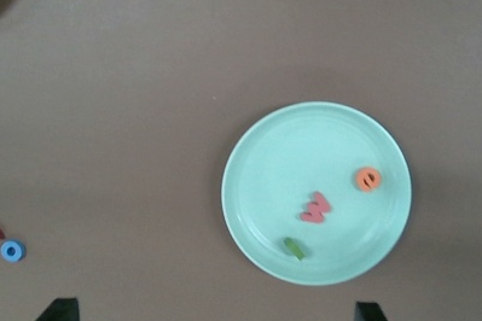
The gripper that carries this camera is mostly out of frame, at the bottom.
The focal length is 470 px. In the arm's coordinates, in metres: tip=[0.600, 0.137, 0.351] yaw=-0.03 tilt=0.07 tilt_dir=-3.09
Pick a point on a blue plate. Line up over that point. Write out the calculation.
Blue plate: at (306, 149)
Where the gripper would land: (260, 157)
Error right in the image ≈ 0.050 m
Error up in the image ≈ 0.009 m
Image right, in the arm's axes = (cos(yaw), sin(yaw)) = (cos(-0.03), sin(-0.03)) = (1.000, -0.030)
Image up, in the arm's axes = (-sin(yaw), cos(yaw)) = (0.030, 1.000)
Move = error right · image right + error up · image up = 0.050 · (1.000, -0.030) + 0.009 · (0.030, 1.000) = (0.050, 0.007) m
Goal = tip + move = (0.600, 0.137) + (0.050, 0.007) = (0.650, 0.144) m
Length of the move = √(0.050² + 0.007²) = 0.050 m
Lined up to begin with (within 0.02 m)? 0.050 ≥ 0.02, so no
